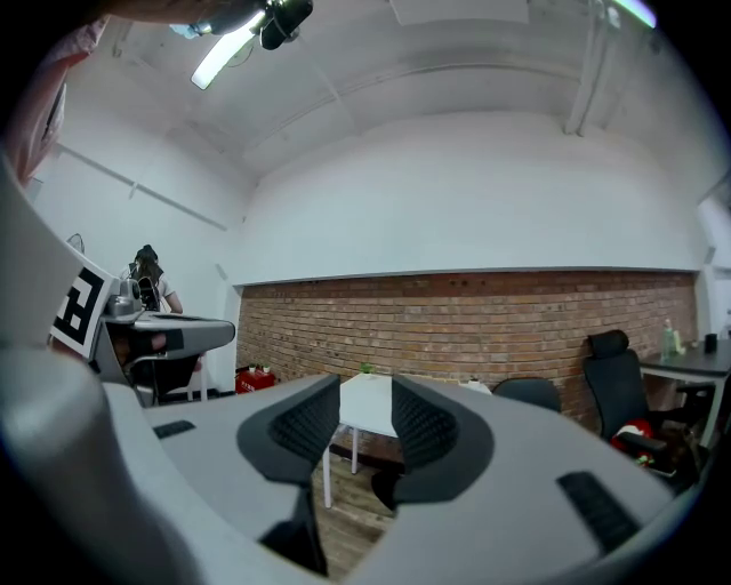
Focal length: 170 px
Q: Give me the range from the camera to point (296, 264). In centimetres, please. A rough figure will do.
A: 142 centimetres
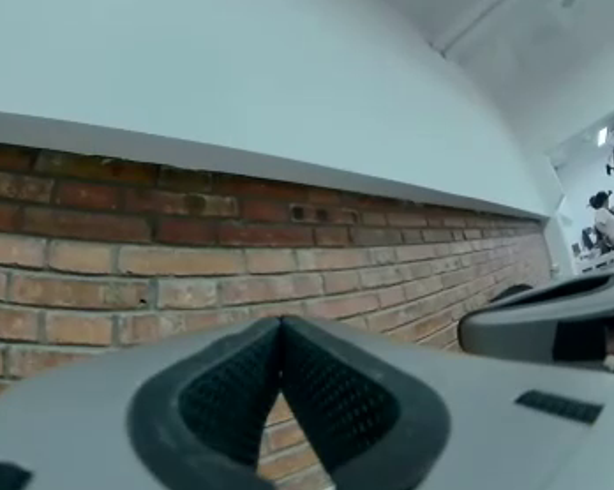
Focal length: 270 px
Q: Give me the range from the camera to point (159, 289). In centimetres, please. A rough figure will do.
A: 42 centimetres
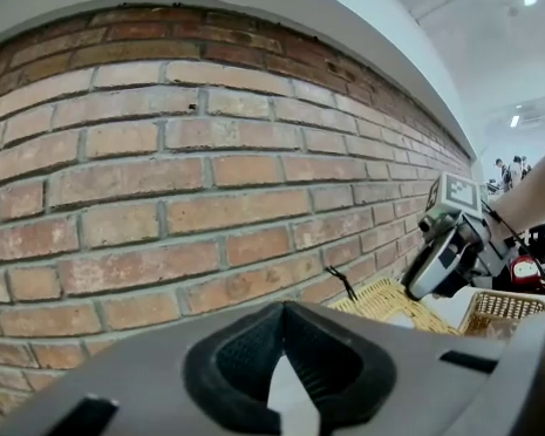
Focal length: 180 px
Q: Give me the range from the camera to point (311, 188). In centimetres, please. A rough figure will do.
A: 32 centimetres
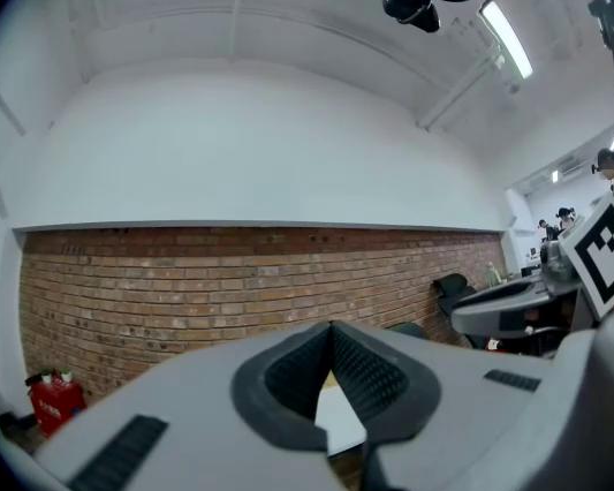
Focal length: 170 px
Q: Give me the range from the camera to point (219, 110). In centimetres, please. A rough figure will do.
A: 91 centimetres
